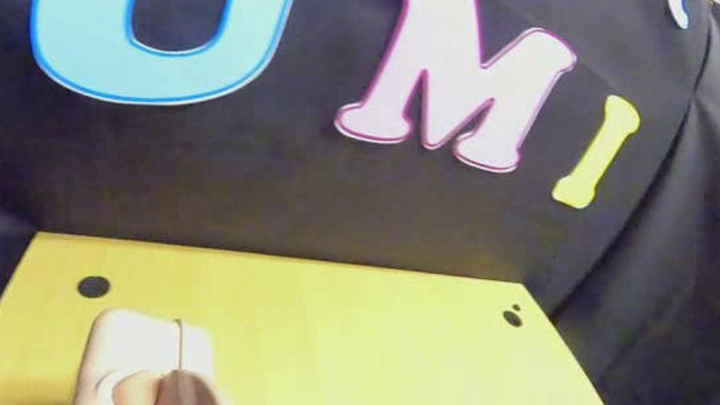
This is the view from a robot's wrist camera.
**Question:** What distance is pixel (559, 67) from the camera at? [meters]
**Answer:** Roughly 0.631 m.

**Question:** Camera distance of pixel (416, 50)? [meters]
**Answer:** 0.548 m, roughly.

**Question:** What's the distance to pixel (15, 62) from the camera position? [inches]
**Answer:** Its depth is about 14.2 in.

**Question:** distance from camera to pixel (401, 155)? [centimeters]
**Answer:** It's 66.3 cm away.

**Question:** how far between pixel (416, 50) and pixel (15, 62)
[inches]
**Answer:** It's about 20.1 in.

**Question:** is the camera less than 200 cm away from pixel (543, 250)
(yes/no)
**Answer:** yes

